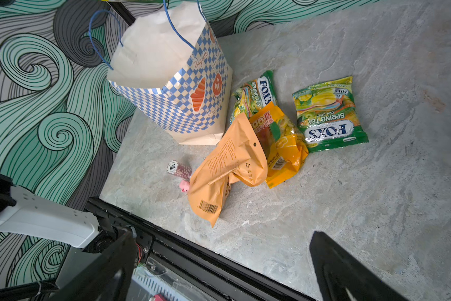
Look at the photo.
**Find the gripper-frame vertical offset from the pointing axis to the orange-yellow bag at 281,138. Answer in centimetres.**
You'd move 9.2 cm down.

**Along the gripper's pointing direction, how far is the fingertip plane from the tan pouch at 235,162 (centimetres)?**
27.4 cm in the pointing direction.

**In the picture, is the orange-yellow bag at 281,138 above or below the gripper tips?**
In the picture, the orange-yellow bag at 281,138 is above the gripper tips.

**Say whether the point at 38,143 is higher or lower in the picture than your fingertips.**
The point at 38,143 is higher in the picture.

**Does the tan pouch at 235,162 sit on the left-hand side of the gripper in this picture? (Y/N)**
N.

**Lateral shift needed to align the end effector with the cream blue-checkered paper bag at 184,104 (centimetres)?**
It comes to 8.0 cm left.

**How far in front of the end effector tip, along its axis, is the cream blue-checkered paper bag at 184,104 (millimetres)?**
About 327 mm, forward only.

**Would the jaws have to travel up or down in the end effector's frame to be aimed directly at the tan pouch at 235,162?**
It's down in the gripper's frame.

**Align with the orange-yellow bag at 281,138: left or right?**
Right, as far as I can tell.

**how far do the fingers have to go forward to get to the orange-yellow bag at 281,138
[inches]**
Approx. 11.9 in.

